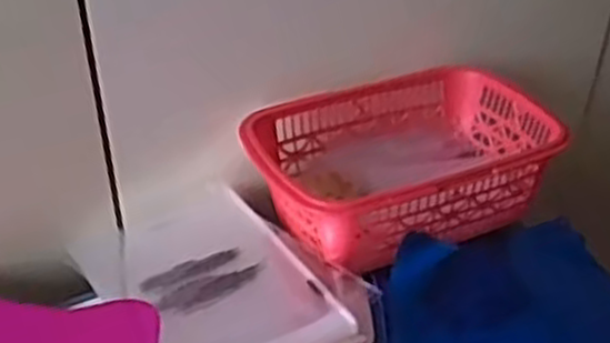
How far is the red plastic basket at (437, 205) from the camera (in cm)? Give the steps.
Edge pixels: (274, 211), (556, 117)
Physical span ≈ 21.8 cm
Span in pixels = sqrt((556 - 274)^2 + (211 - 117)^2) = 297 px
Focal length ≈ 860 px
Depth = focal length * physical span / span in pixels = 860 * 21.8 / 297 = 63.1 cm
